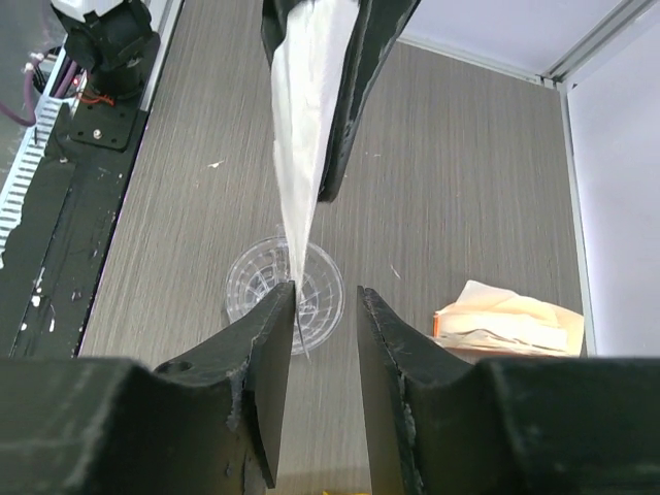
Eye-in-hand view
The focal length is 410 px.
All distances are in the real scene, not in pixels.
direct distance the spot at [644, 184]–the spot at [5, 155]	88.8 centimetres
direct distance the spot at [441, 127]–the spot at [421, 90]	7.6 centimetres
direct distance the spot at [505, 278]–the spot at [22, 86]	72.7 centimetres
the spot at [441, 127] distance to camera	68.1 centimetres
